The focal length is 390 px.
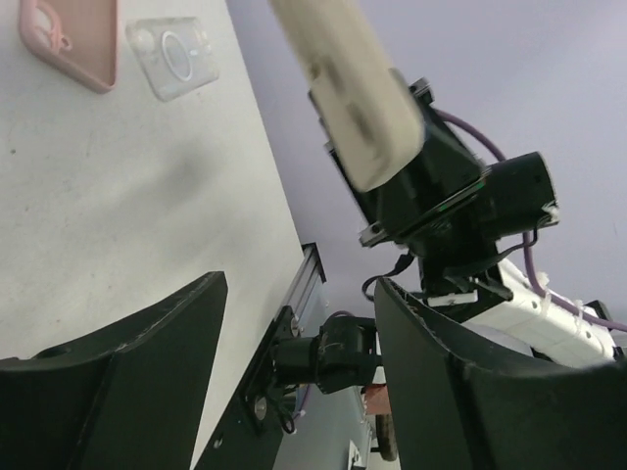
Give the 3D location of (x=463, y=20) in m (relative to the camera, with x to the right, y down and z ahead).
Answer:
(0.237, -0.341, 0.592)

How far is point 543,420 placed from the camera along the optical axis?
0.047 m

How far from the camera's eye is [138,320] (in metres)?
0.097

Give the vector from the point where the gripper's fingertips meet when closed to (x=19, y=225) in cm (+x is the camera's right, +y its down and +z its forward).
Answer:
(-18.0, -2.6, 9.2)

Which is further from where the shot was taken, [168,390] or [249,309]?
[249,309]

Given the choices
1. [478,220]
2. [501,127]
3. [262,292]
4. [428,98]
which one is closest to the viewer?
[428,98]

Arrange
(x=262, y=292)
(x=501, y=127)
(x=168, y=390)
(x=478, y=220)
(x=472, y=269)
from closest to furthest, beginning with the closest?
(x=168, y=390) → (x=478, y=220) → (x=472, y=269) → (x=262, y=292) → (x=501, y=127)

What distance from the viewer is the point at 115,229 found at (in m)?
0.314

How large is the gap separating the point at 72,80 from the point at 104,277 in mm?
156

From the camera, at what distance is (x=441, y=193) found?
202 millimetres

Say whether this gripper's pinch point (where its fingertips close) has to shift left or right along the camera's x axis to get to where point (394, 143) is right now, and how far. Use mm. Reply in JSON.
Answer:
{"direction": "right", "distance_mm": 30}

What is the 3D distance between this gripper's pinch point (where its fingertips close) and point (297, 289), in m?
0.534

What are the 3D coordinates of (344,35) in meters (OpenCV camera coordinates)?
(0.009, -0.058, 0.109)

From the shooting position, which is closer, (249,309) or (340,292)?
(249,309)

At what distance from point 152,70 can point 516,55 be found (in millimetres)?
539

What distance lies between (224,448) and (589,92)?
72.3 cm

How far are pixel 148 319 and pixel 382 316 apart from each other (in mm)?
76

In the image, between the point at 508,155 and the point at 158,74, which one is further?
the point at 508,155

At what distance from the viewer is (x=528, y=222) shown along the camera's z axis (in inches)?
10.70

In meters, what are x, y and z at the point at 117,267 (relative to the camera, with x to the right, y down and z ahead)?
(-0.158, 0.023, 0.310)

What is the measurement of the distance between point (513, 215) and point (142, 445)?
0.269m

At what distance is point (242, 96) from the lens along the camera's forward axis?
1.955ft

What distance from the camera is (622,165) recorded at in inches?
24.70

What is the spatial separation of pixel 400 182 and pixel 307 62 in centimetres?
8.8

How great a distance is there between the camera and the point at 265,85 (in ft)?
2.258

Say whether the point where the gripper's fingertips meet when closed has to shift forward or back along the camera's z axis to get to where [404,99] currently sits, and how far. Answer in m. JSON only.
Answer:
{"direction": "back", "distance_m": 0.038}

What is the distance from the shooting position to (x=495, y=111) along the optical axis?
2.081 feet
